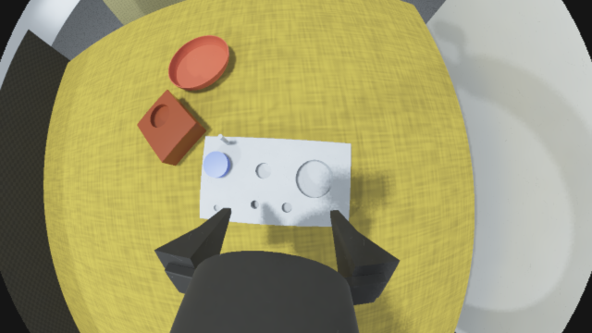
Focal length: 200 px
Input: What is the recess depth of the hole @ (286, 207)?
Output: approx. 0.3 inches
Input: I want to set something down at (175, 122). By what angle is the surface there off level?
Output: approx. 0 deg
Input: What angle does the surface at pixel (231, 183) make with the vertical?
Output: approx. 90 deg
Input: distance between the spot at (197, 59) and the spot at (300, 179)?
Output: approx. 8.7 inches
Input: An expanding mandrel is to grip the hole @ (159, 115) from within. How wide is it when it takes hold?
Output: approx. 1.2 inches
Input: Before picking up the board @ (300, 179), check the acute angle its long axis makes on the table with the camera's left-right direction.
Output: approx. 3 deg
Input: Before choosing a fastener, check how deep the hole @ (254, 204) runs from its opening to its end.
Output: approx. 0.4 inches
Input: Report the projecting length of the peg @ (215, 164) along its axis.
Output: approx. 0.4 inches
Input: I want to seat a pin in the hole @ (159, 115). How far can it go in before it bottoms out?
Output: approx. 0.3 inches
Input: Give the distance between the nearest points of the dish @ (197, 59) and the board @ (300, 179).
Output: approx. 2.7 inches
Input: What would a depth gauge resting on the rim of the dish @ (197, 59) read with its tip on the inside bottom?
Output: approx. 0.6 inches
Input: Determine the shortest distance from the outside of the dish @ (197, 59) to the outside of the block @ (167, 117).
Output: approx. 0.4 inches
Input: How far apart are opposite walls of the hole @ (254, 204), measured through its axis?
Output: approx. 0.4 inches
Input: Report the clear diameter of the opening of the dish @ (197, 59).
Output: approx. 3.5 inches
